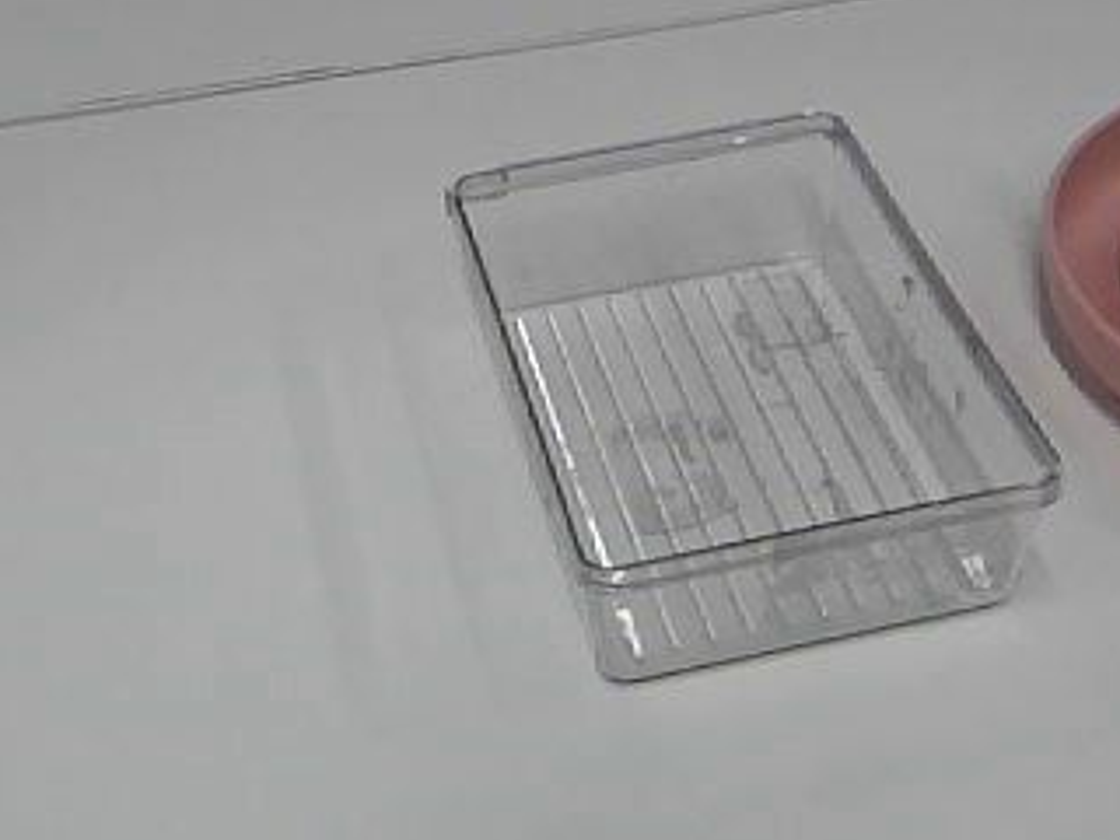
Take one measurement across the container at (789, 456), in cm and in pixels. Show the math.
Real span ≈ 13.6 cm
Edge pixels: (537, 449), (964, 316)
Span in the image = √((964 - 537)² + (449 - 316)²) = 447 px
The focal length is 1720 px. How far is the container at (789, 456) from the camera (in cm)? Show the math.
Depth = focal length × real span / span in the image = 1720 × 13.6 / 447 = 52.3 cm
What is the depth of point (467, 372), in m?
0.569
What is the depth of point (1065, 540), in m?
0.510
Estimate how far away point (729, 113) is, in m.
0.667
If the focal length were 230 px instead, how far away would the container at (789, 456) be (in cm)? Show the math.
Depth = focal length × real span / span in the image = 230 × 13.6 / 447 = 7.0 cm
